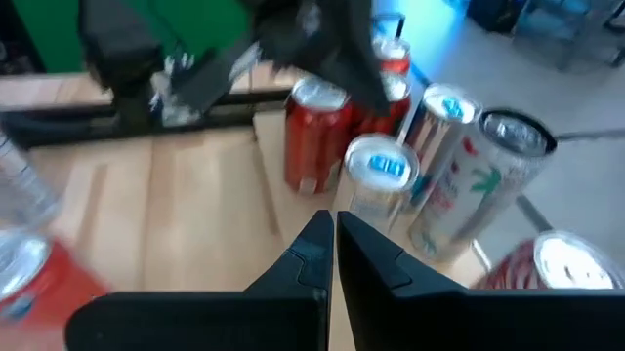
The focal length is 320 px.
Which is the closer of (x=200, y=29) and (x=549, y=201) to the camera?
(x=200, y=29)

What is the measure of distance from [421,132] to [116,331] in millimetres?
288

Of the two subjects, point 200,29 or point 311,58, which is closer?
point 311,58

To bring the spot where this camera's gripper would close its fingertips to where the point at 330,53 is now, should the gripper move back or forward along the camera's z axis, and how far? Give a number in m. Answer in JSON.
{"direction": "forward", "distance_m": 0.070}

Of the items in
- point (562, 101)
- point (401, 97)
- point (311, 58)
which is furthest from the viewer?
point (562, 101)

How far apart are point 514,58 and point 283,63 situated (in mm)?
3040

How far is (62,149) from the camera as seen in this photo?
17.39 inches

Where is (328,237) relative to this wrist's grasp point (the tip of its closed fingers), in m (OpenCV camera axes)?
(-0.006, -0.002, -0.026)

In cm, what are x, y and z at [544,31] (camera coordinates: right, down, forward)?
(206.8, -123.9, 276.7)

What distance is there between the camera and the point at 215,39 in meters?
1.319

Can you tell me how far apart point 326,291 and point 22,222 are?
17.00 inches

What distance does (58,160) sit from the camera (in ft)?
1.404

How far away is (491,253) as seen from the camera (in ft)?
4.331

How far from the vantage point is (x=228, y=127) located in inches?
19.54

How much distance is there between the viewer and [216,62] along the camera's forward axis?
0.157 meters

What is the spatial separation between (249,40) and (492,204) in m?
0.211

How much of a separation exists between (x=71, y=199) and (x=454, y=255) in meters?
0.445

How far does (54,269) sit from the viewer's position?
0.217 metres

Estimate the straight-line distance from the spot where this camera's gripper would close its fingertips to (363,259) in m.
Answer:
0.036

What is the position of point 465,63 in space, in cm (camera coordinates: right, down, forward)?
(119.8, -83.6, 243.2)

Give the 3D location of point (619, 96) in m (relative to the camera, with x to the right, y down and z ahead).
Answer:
(2.236, -0.549, 2.272)

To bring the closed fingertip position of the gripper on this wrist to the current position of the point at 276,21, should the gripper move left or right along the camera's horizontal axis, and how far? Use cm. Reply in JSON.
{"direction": "left", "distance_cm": 2.8}

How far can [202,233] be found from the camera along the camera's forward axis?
37.2cm

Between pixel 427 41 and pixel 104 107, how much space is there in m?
2.721

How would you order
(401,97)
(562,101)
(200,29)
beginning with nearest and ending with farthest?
(401,97), (200,29), (562,101)

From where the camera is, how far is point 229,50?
0.571 feet

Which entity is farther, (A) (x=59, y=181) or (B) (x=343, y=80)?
(A) (x=59, y=181)
